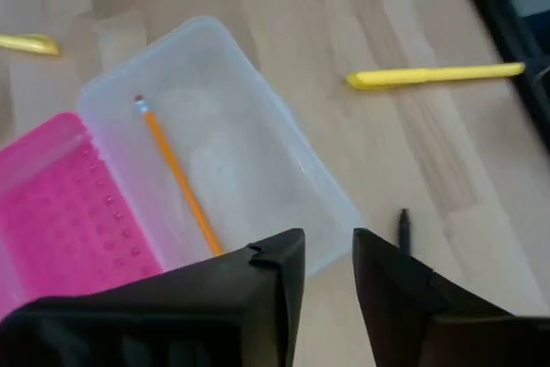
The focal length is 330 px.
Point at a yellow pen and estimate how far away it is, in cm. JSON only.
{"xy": [374, 80], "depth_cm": 26.0}
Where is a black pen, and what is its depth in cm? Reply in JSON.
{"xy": [403, 218], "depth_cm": 24.8}
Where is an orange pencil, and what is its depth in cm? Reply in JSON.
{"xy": [150, 118], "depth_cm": 28.1}
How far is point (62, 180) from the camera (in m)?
0.283
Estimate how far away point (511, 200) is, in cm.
24.6
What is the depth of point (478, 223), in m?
0.244
